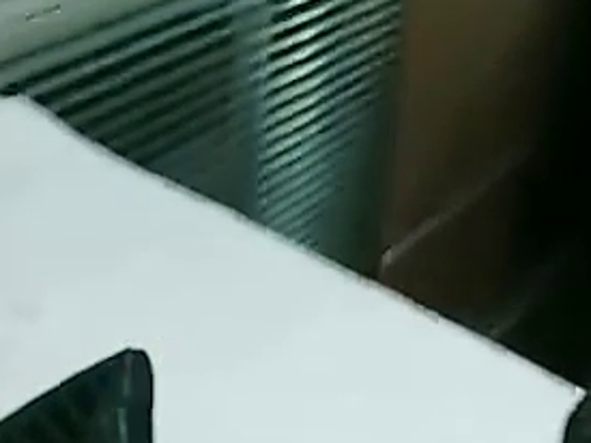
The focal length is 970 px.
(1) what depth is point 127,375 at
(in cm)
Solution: 12.8 centimetres
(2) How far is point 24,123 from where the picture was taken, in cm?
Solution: 68.7 centimetres
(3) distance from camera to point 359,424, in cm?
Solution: 46.4 centimetres
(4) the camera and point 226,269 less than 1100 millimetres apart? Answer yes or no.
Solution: yes
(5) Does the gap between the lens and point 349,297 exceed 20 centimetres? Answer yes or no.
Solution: yes
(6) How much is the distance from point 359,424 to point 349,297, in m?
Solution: 0.095 metres
